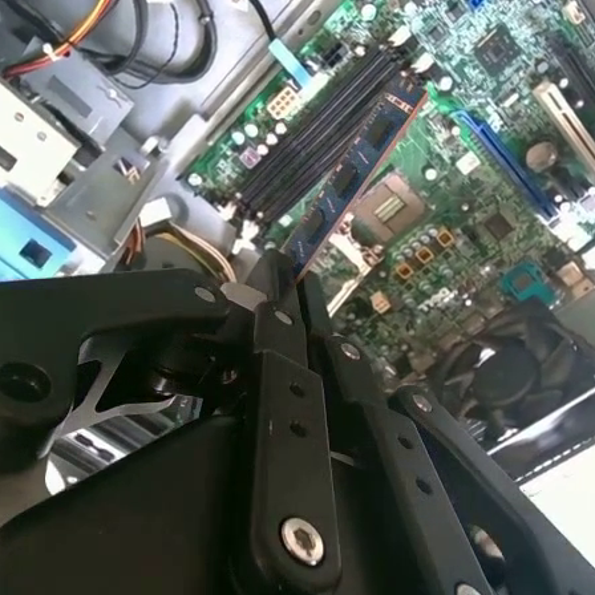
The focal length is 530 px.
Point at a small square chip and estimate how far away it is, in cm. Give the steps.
Location: (497, 51)
Edge pixels: (486, 35), (508, 65)
Size in the image = sqrt((508 - 486)^2 + (65 - 35)^2) = 37 px
Real size: about 2.3 cm
Distance from the camera = focal length * real size / size in the image = 530 * 2.3 / 37 = 32.9 cm
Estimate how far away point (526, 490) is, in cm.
28.7
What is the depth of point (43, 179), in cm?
21.3
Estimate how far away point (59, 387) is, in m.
0.07
